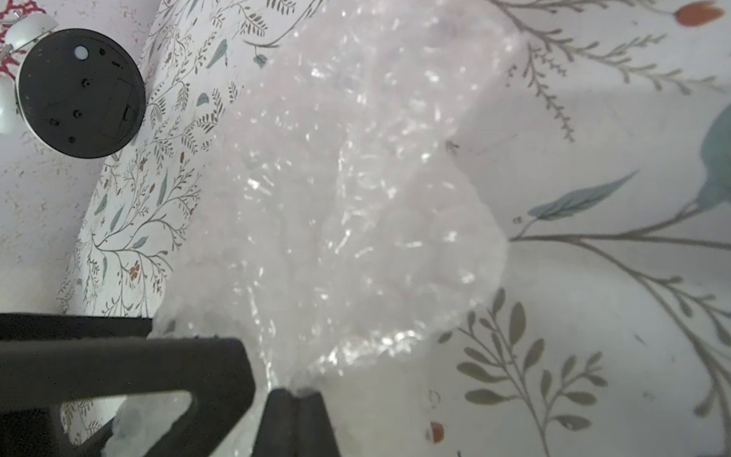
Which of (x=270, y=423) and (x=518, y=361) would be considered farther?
(x=518, y=361)

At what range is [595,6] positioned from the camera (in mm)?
149

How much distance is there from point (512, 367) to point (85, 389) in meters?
0.117

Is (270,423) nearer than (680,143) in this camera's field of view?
Yes

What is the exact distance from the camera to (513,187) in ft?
0.500

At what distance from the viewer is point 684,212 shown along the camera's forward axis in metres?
0.124

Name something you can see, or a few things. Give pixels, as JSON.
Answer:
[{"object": "bubble wrap", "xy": [348, 202]}]

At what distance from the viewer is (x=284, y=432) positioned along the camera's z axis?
0.268 feet

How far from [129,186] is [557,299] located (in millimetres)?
386

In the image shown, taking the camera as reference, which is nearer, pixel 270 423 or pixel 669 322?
pixel 270 423

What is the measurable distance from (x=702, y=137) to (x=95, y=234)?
481 mm

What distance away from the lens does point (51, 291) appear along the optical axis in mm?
428

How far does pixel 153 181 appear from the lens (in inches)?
13.74

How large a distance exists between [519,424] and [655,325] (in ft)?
0.144

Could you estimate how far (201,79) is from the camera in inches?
13.17

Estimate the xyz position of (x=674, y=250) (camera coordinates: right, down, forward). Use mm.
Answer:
(78, 4, 124)

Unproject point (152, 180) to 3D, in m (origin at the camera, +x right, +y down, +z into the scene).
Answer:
(-0.195, -0.041, 0.350)

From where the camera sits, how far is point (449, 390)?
0.496 ft
